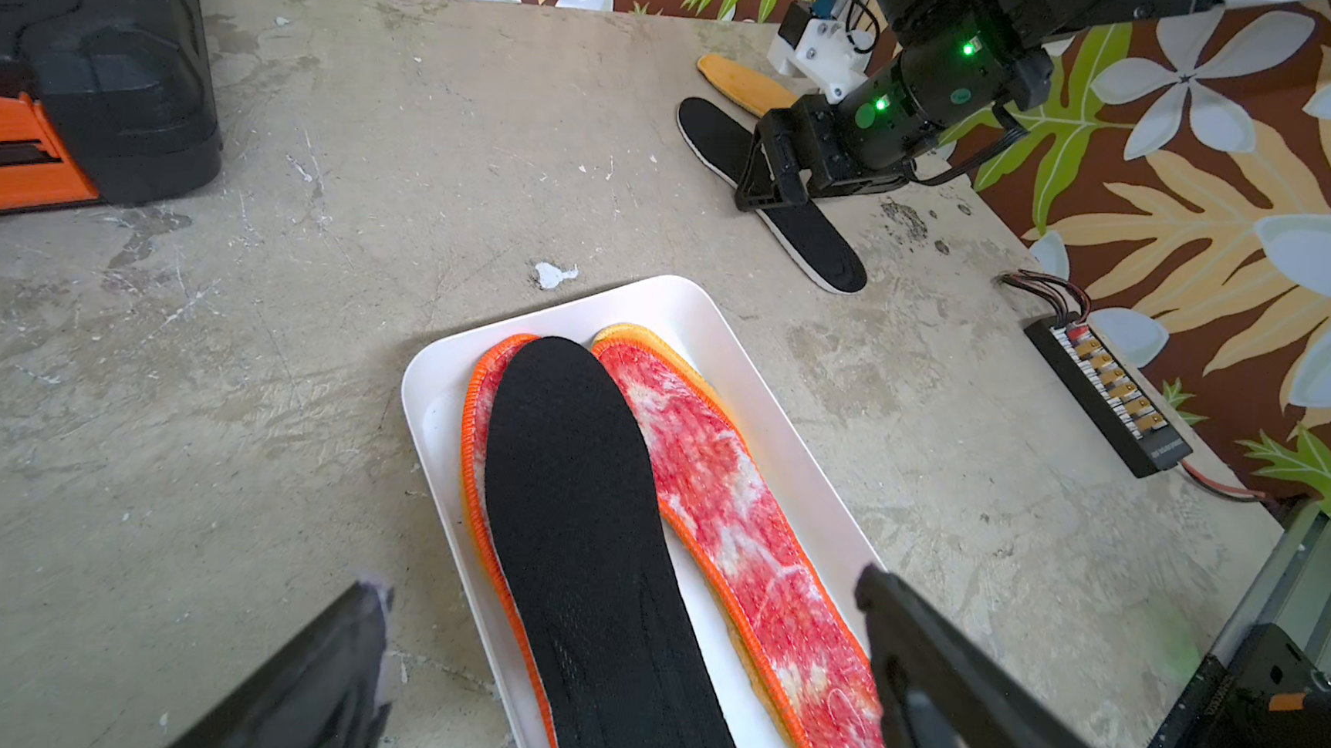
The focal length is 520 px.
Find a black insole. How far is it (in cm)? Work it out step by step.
Position in the image: (579, 502)
Opposite edges: (500, 600), (667, 549)
Apparent size = √((667 - 500)² + (600 - 549)²) = 175 px
True size ≈ 7.5 cm
Depth = focal length × true size / apparent size = 520 × 7.5 / 175 = 22.3 cm
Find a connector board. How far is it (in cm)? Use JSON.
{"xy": [1108, 390], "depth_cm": 44.9}
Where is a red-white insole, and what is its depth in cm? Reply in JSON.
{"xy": [479, 406], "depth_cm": 26.0}
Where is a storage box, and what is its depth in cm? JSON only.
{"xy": [429, 406], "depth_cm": 25.9}
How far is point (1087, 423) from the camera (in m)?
0.44
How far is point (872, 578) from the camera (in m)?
0.09
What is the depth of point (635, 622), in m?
0.22
